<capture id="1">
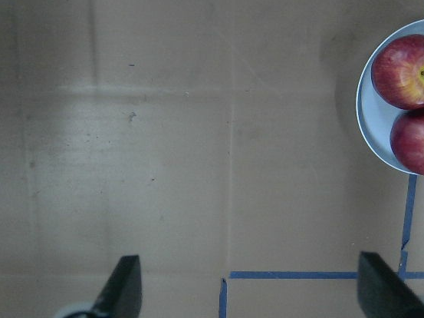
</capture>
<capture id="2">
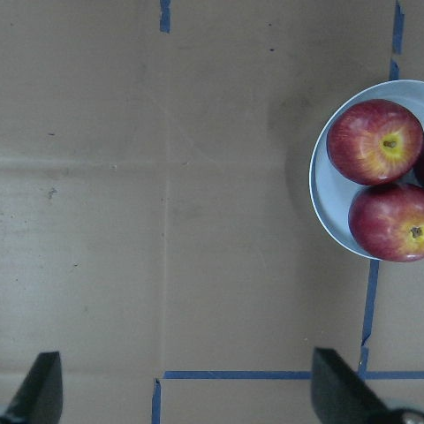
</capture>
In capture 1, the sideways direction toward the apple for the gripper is right.
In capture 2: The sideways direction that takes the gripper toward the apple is right.
